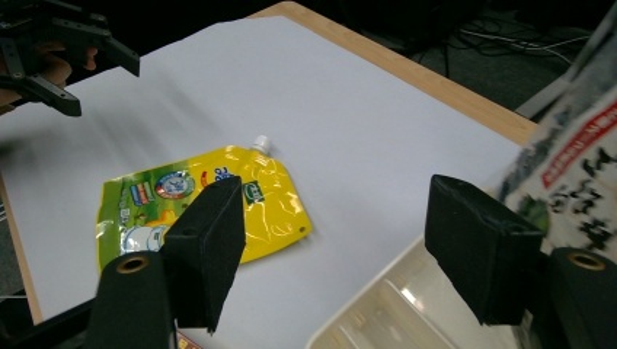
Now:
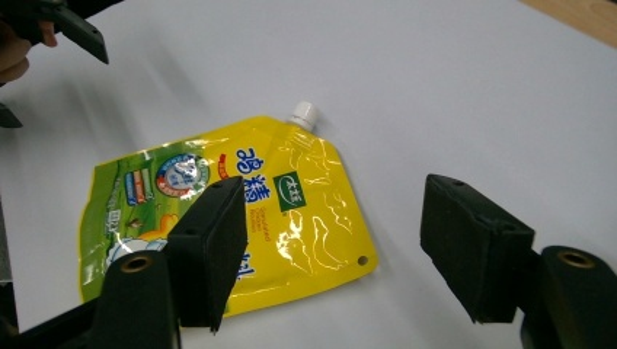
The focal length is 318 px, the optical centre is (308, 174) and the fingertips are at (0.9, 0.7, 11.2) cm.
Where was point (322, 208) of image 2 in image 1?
[274, 202]
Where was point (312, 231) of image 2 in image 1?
[267, 216]
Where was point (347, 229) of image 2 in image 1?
[291, 213]
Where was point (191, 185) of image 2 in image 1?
[181, 192]
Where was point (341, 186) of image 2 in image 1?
[287, 189]
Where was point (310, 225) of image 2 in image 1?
[266, 212]
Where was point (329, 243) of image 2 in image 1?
[279, 221]
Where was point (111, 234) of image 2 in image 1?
[123, 224]
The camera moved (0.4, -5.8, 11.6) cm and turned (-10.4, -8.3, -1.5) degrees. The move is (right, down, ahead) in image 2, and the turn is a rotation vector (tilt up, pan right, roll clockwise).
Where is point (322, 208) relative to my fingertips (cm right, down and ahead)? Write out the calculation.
In image 1: (274, 202)
Lens distortion: small
Corrected for the turn = (274, 202) rotated by (10.4, 8.3, 1.5) degrees = (320, 144)
Shift in y = 144 - 208 = -64 px
Pixels from centre = 144 - 174 = -30 px
Depth = (focal length × move down - pixels from centre × move ahead) / shift = (318 × (-5.8) - (-30) × 11.6) / (-64) = (-1844.4 - (-348)) / (-64) = -1496.4 / (-64) = 23.4 cm
Right of the camera = (x - centre x) × depth / focal length = (322 - 308) × 23.4 / 318 = 1.0 cm
Down from the camera = (y - centre y) × depth / focal length = (208 - 174) × 23.4 / 318 = 2.5 cm
From the fingertips = (right, down, depth) - fingertips = (1.0, 2.5, 23.4) - (0.9, 0.7, 11.2) = (0.1, 1.8, 12.2) cm
Between the fingers? no
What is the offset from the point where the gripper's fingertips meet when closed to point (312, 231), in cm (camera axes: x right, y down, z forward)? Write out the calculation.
In image 1: (267, 216)
Lens distortion: small
Corrected for the turn = (267, 216) rotated by (10.4, 8.3, 1.5) degrees = (313, 157)
Shift in y = 157 - 231 = -74 px
Pixels from centre = 157 - 174 = -17 px
Depth = (focal length × move down - pixels from centre × move ahead) / shift = (318 × (-5.8) - (-17) × 11.6) / (-74) = (-1844.4 - (-197.2)) / (-74) = -1647.2 / (-74) = 22.3 cm
Right of the camera = (x - centre x) × depth / focal length = (312 - 308) × 22.3 / 318 = 0.3 cm
Down from the camera = (y - centre y) × depth / focal length = (231 - 174) × 22.3 / 318 = 4.0 cm
From the fingertips = (right, down, depth) - fingertips = (0.3, 4.0, 22.3) - (0.9, 0.7, 11.2) = (-0.6, 3.3, 11.1) cm
Between the fingers? no
